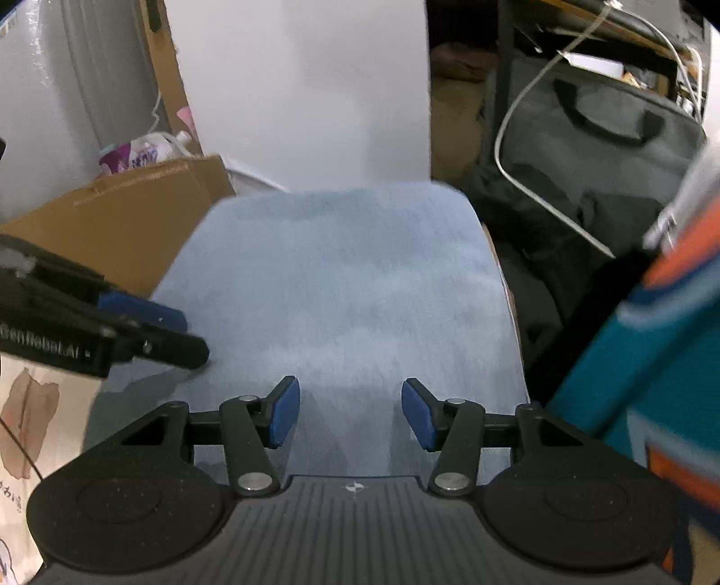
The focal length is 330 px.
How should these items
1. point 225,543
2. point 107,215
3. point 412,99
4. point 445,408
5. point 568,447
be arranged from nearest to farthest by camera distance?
1. point 225,543
2. point 568,447
3. point 445,408
4. point 412,99
5. point 107,215

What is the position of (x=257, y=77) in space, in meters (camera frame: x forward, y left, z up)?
(0.273, 0.096, 0.231)

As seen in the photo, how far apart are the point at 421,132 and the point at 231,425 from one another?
1.097 ft

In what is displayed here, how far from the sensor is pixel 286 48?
0.25 meters

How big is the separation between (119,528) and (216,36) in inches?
14.83

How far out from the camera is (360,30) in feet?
0.78

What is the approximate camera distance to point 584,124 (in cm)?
37.1

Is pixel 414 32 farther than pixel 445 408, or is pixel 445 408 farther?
pixel 414 32

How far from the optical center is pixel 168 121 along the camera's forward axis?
59.8 cm

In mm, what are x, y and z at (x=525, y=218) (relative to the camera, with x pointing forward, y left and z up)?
(303, -174, 91)

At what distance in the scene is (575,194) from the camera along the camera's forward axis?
1.388 feet

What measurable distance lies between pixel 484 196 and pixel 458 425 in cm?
28.7

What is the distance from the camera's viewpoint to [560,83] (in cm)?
36.6

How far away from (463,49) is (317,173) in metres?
0.51

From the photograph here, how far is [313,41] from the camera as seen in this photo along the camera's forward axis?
0.25 m

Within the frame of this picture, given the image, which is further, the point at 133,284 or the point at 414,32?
the point at 133,284

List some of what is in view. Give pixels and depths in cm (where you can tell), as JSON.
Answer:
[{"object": "grey bag", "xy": [603, 135], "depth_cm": 36.1}, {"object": "white cable", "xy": [551, 209]}]

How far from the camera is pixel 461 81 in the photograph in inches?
22.33
